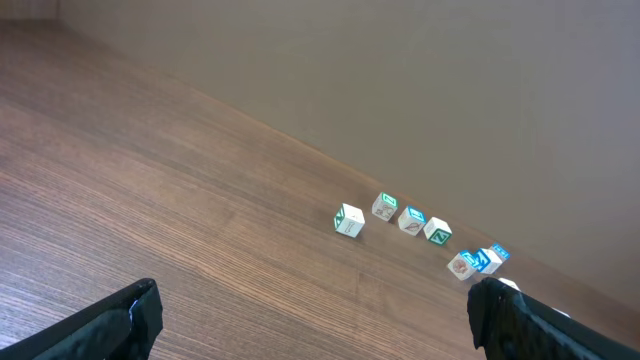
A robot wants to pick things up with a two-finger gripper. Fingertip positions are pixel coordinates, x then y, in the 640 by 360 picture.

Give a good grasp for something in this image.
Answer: [[325, 218], [364, 231]]

